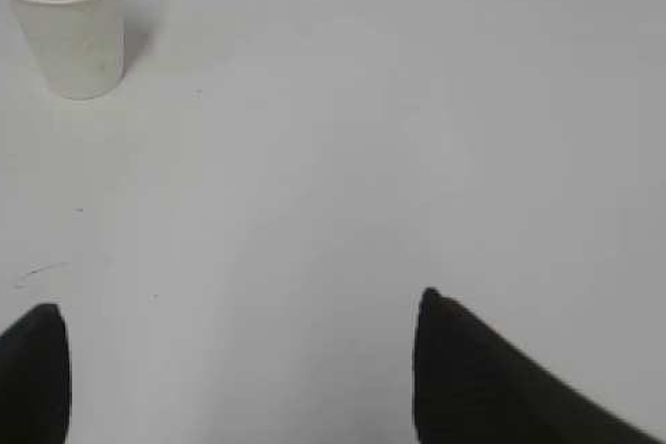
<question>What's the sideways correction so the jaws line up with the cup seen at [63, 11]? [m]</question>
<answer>0.095 metres to the left, approximately.</answer>
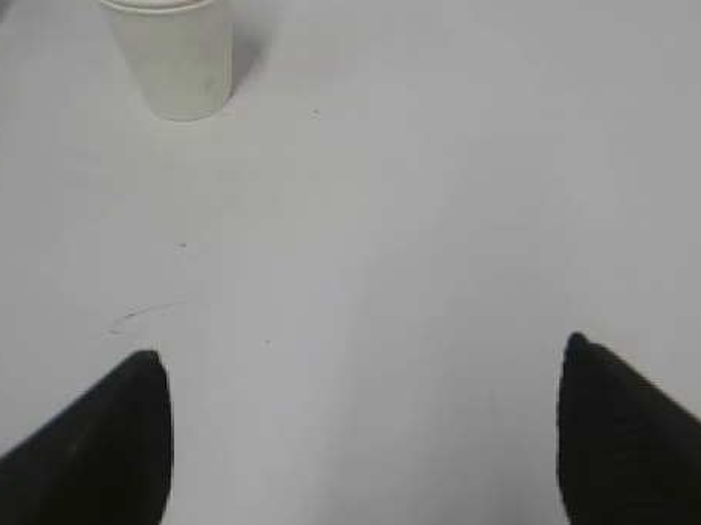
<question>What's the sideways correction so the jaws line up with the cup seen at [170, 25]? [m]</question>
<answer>0.092 metres to the left, approximately.</answer>
